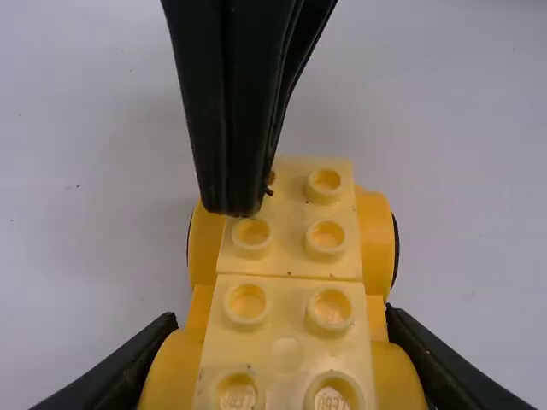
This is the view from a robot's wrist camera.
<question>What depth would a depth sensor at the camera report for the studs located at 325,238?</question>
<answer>about 77 millimeters</answer>
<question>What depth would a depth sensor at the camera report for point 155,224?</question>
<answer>about 130 millimeters</answer>
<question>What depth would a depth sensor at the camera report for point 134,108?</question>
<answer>about 174 millimeters</answer>
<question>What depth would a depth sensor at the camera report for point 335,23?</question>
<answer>about 240 millimeters</answer>
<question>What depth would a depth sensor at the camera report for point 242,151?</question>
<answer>about 62 millimeters</answer>
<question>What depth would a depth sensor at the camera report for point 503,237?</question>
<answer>about 129 millimeters</answer>
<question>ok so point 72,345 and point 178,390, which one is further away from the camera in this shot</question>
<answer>point 72,345</answer>
